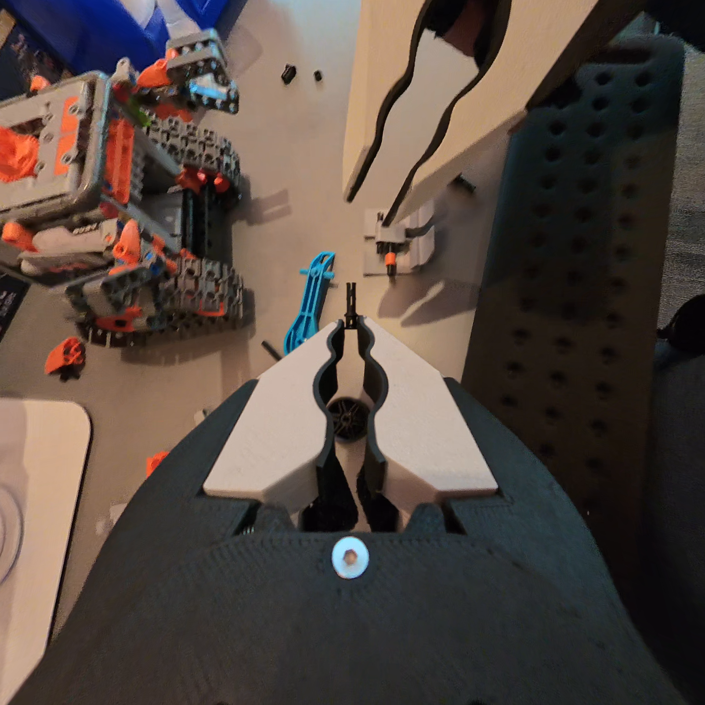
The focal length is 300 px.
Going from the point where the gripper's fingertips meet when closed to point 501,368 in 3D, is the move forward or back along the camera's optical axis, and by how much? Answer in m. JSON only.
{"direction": "forward", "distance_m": 0.029}

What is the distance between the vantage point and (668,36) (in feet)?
0.667

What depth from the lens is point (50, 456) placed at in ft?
0.821

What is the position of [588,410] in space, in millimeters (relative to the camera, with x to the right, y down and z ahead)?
(134, 33, 168)

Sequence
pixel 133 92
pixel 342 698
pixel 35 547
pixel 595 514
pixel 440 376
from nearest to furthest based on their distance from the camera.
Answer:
pixel 342 698
pixel 440 376
pixel 595 514
pixel 133 92
pixel 35 547

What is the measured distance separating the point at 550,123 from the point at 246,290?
0.843ft

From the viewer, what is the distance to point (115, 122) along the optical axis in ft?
0.559

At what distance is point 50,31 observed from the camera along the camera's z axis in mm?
287

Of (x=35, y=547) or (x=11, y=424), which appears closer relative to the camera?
(x=35, y=547)

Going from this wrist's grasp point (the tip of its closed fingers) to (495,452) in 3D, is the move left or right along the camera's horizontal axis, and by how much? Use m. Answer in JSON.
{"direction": "right", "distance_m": 0.034}

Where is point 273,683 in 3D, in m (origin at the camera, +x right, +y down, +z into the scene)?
(-0.010, 0.042, 0.037)

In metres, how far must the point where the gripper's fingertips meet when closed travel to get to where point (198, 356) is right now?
0.161

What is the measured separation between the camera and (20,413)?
0.265 metres

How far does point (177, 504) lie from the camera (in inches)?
2.39

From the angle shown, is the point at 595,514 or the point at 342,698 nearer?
the point at 342,698

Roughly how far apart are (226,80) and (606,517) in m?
0.324

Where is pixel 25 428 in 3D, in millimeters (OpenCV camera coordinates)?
(-288, 67, 261)

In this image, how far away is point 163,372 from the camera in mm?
250

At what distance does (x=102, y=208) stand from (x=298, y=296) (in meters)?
0.126

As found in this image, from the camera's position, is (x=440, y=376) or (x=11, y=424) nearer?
(x=440, y=376)

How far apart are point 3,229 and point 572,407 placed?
32.3 centimetres

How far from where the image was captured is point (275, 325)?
239 mm

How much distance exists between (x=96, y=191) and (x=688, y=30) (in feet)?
1.204

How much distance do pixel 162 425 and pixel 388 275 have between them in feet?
0.715

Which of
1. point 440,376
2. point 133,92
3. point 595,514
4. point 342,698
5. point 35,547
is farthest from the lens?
point 35,547

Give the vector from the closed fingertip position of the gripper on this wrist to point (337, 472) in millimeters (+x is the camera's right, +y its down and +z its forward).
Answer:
(-10, 99, 53)

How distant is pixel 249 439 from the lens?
7.4 centimetres
